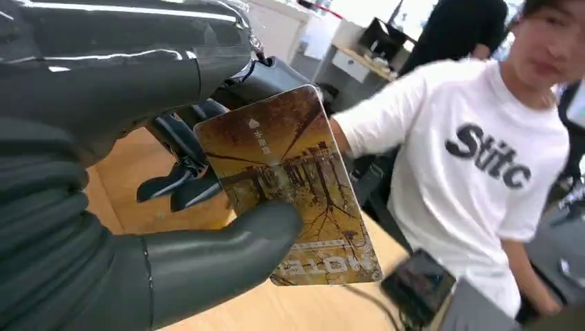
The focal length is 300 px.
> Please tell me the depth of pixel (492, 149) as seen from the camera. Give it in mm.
613
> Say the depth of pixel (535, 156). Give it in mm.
598
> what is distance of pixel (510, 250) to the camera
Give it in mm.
674
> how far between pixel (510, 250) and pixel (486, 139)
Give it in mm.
275
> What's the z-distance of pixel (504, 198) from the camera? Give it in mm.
633
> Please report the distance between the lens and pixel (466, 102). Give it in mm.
618
